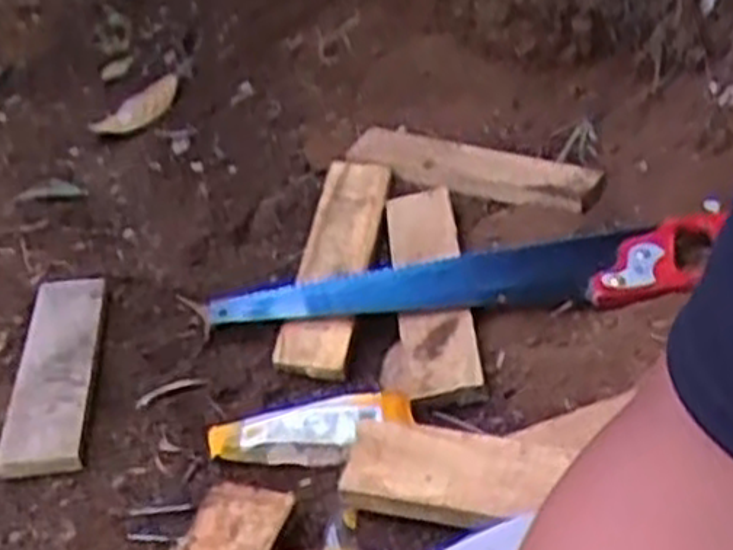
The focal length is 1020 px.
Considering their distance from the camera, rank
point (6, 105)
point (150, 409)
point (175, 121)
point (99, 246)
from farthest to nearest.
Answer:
point (6, 105) > point (175, 121) > point (99, 246) > point (150, 409)

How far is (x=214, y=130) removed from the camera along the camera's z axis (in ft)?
3.75

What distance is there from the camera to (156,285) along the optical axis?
983mm

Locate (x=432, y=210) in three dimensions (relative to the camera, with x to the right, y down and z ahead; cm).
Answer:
(6.0, -5.9, 92.8)

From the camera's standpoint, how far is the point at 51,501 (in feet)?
2.48

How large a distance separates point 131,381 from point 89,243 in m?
0.24

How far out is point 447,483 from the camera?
68.6 centimetres

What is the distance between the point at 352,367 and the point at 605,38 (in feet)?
1.38

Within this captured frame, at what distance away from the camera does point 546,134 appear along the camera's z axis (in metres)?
1.01

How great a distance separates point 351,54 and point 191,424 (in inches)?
19.17

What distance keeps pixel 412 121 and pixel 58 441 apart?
1.548 feet

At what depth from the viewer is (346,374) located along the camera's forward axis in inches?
33.67

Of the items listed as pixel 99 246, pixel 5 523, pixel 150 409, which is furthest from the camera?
pixel 99 246

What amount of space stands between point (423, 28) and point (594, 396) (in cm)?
51.1

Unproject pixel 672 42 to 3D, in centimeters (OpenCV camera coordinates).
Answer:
(28.9, -21.9, 96.8)

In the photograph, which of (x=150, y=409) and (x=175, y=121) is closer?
(x=150, y=409)

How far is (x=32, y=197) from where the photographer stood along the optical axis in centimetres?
114.9

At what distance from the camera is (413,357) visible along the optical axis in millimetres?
826

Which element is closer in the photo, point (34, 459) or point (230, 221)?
point (34, 459)

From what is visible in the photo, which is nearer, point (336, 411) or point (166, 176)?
point (336, 411)

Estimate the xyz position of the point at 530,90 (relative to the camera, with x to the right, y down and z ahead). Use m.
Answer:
(0.166, -0.187, 1.037)

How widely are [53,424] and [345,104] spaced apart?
0.48 m

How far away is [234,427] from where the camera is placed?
0.78 m
